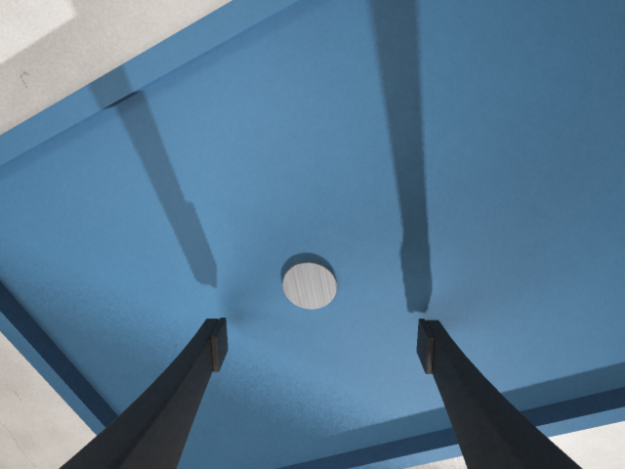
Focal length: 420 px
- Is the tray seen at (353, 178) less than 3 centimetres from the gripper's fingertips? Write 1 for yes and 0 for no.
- 0
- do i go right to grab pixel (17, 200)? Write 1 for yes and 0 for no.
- 0
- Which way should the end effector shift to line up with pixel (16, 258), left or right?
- left
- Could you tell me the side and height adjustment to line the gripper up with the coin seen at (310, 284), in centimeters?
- left by 0.4 centimetres, then up by 1.8 centimetres
